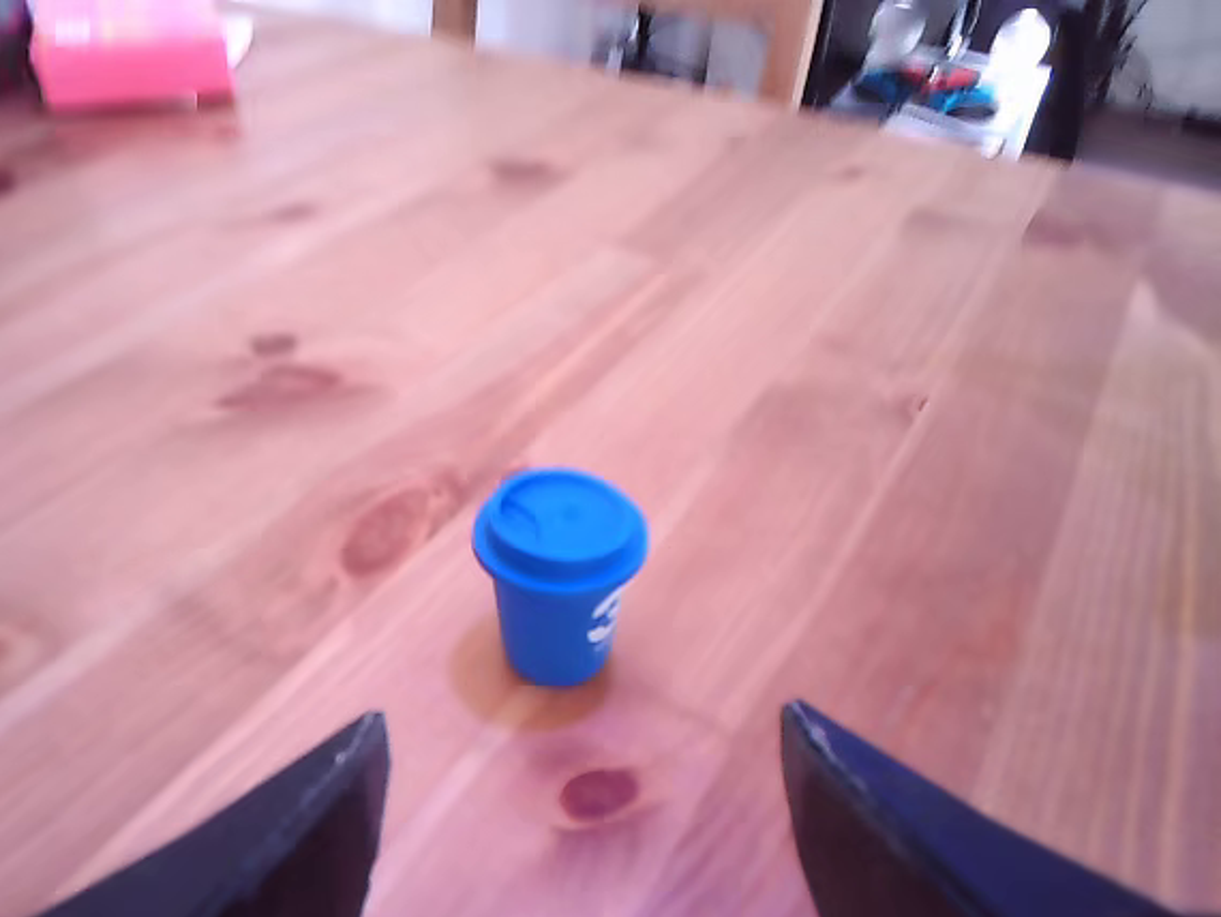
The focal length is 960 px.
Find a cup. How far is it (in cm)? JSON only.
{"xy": [562, 540], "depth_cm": 19.1}
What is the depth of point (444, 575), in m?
0.242
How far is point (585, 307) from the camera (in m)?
0.348
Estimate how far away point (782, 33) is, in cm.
73.4
